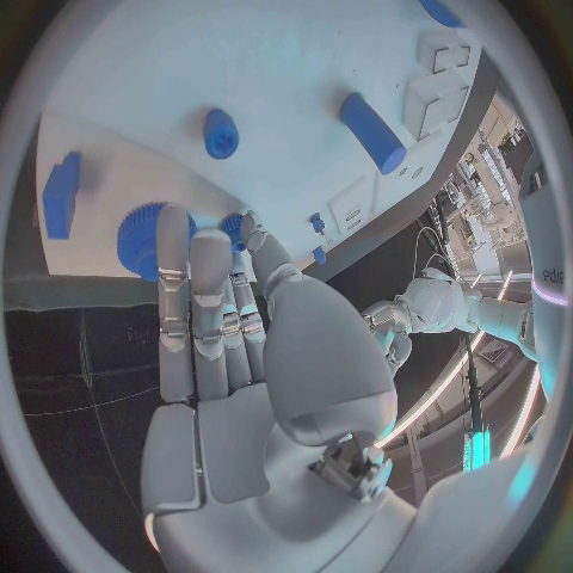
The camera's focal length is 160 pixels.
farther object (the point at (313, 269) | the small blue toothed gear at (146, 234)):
point at (313, 269)
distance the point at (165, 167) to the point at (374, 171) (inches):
7.7
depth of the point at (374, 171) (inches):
5.9
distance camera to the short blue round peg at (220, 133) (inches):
1.7
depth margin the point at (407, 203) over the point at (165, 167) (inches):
9.1
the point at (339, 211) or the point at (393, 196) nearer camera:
point at (339, 211)
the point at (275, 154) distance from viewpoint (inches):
3.1
